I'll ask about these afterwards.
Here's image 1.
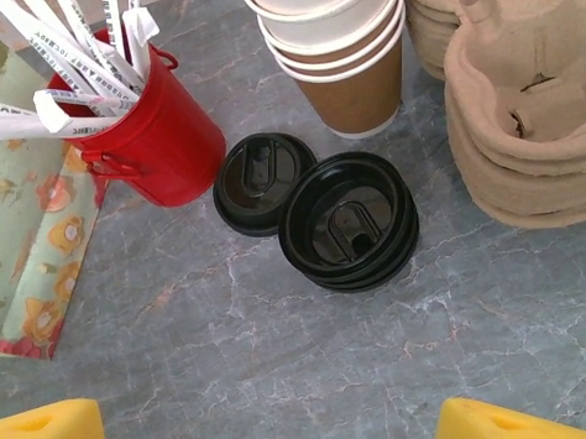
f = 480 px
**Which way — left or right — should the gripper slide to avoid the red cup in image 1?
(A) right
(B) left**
A

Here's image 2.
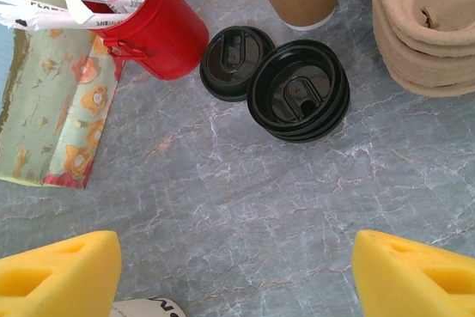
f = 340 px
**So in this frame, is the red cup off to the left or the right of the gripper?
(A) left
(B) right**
A

